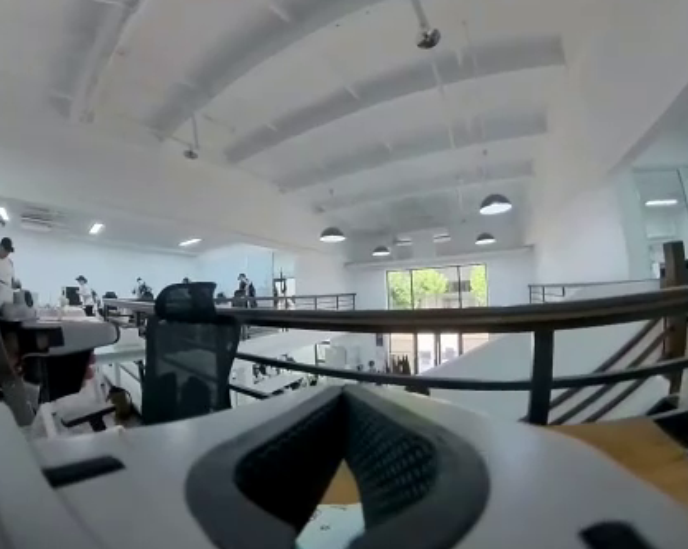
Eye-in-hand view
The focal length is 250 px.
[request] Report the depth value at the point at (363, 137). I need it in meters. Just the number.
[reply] 3.98
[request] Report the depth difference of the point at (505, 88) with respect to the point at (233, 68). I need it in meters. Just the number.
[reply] 0.34
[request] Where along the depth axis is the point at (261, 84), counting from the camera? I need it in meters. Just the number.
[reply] 2.67
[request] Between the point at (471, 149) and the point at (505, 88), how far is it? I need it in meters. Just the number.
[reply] 1.38
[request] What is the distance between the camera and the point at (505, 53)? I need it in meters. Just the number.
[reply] 2.05
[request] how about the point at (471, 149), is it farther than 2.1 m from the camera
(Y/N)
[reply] Y
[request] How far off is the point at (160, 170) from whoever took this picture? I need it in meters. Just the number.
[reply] 3.64
